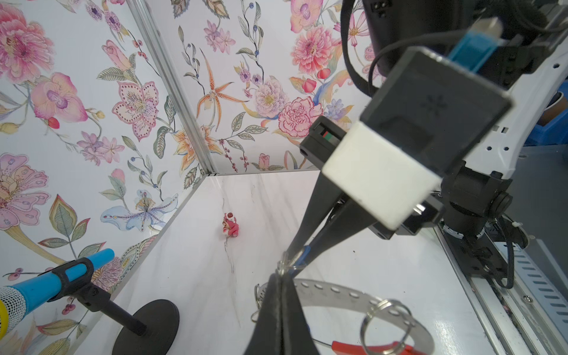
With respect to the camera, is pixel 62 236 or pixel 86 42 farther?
pixel 86 42

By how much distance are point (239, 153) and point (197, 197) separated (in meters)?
0.229

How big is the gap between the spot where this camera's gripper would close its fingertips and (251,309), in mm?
353

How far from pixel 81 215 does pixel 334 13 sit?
2.516 ft

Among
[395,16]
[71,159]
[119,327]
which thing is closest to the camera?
[395,16]

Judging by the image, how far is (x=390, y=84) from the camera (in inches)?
2.42

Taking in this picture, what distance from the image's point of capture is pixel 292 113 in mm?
682

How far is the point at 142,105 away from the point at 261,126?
372mm

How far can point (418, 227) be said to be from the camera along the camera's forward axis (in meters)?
0.136

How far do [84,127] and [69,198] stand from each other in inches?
6.13

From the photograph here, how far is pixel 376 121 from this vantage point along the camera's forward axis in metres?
0.063

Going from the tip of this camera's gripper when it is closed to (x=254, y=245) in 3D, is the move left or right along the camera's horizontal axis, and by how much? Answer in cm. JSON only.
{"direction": "left", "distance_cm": 6.5}

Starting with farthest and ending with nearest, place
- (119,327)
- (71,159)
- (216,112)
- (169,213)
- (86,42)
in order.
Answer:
1. (216,112)
2. (169,213)
3. (86,42)
4. (71,159)
5. (119,327)

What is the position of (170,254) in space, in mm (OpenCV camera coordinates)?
(-290, 202, 527)

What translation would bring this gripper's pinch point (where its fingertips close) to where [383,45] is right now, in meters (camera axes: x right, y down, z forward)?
(0.072, -0.132, 0.042)

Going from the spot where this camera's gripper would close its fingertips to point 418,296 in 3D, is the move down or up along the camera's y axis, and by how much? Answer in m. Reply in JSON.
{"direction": "down", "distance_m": 0.150}

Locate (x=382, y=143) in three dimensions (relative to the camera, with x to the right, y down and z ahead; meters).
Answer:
(0.032, -0.009, 0.063)

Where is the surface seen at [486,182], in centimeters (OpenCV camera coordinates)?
(34.2, 1.5, 33.1)

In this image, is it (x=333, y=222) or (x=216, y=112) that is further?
(x=216, y=112)

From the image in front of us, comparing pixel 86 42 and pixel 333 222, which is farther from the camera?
pixel 86 42

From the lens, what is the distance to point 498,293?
33.2 cm

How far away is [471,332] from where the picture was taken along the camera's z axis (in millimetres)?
297

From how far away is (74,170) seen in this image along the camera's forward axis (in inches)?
17.63

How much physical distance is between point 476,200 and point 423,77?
1.374 ft

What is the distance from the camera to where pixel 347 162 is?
2.66 inches

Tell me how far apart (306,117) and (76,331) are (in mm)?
765

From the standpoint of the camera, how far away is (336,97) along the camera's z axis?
0.628 meters
